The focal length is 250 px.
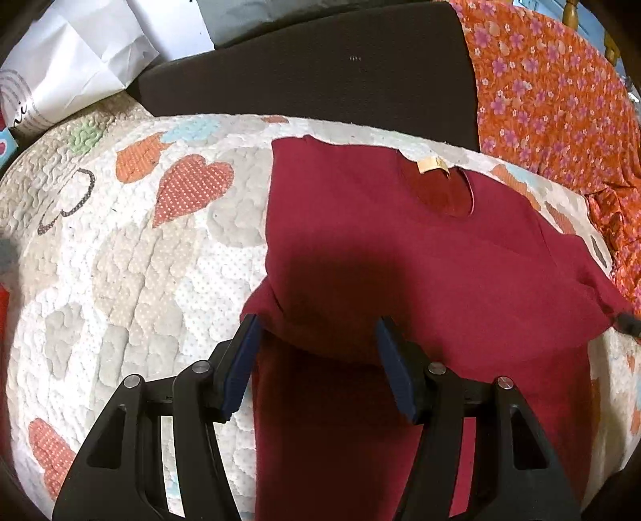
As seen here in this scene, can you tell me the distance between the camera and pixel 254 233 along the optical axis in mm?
197

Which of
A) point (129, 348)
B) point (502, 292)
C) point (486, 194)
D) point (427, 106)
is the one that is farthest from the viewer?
point (427, 106)

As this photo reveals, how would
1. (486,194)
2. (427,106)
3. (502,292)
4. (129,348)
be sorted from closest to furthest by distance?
1. (129,348)
2. (502,292)
3. (486,194)
4. (427,106)

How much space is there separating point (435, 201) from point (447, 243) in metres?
0.06

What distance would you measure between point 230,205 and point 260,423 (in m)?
0.18

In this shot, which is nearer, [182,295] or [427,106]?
[182,295]

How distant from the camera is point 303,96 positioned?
1.032ft

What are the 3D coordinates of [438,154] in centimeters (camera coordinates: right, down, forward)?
(17.4, -15.6, 30.0)

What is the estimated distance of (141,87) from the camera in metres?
0.28

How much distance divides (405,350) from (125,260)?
218mm

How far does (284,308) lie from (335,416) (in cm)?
7.3

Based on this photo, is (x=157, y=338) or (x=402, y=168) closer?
(x=157, y=338)

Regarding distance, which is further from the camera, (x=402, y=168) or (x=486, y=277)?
(x=402, y=168)

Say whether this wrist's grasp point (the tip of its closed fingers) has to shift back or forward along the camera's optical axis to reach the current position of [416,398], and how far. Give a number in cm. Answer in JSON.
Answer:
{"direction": "back", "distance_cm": 6.5}

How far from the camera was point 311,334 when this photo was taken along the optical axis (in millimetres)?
144

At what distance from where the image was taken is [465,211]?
225 mm

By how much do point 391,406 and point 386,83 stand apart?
1.290 ft

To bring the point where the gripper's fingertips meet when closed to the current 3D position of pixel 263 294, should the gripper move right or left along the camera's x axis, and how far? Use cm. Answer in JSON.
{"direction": "left", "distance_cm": 3.4}

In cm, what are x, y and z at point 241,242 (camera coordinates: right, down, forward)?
(-6.1, -1.7, 19.2)

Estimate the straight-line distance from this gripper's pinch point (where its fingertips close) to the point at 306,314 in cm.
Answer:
1.8

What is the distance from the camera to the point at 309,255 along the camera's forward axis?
0.530ft

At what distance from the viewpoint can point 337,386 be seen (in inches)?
5.20

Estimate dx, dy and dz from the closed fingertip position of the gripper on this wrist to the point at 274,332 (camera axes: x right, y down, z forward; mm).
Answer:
(-26, 7, 13)

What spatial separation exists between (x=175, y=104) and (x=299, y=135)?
262 mm

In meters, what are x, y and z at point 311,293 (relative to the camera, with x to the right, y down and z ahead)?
(-0.003, 0.019, 0.151)

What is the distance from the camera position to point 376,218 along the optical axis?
188 mm

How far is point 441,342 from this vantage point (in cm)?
14.7
